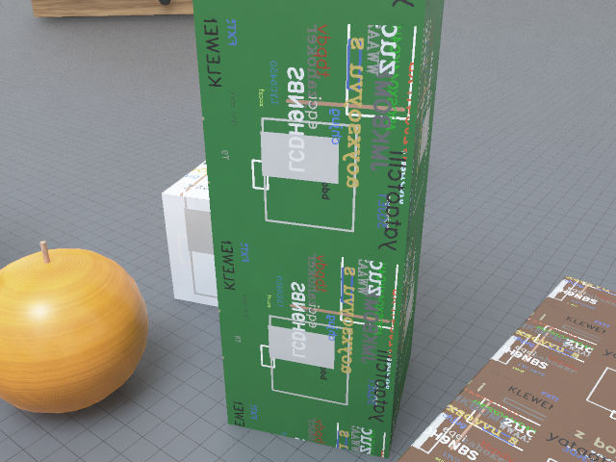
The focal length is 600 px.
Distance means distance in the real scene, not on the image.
Prompt: What's the distance between the spot at pixel <417, 58> and the spot at pixel <386, 325>?
Response: about 10.1 centimetres

Prompt: Kindly provide the distance between the spot at pixel <159, 213> and the spot at pixel <359, 26>.
Response: about 33.5 centimetres

Prompt: How much distance separates the camera from the spot at pixel <417, 58>?
Response: about 18.4 centimetres

Prompt: distance from camera to the spot at pixel <576, 331>?
Response: about 24.7 centimetres

Prompt: Estimate the distance that separates the spot at pixel <392, 427> and the spot at pixel <576, 331>.
Response: about 8.7 centimetres

Prompt: What's the range from the camera to the spot at pixel <359, 26>?
Response: about 18.5 centimetres

Prompt: At what distance from the camera does the spot at pixel <143, 100> appear?
Response: about 80.0 centimetres

Prompt: Say which is more distant from the camera: the spot at pixel <386, 325> or the spot at pixel <159, 213>.
Response: the spot at pixel <159, 213>

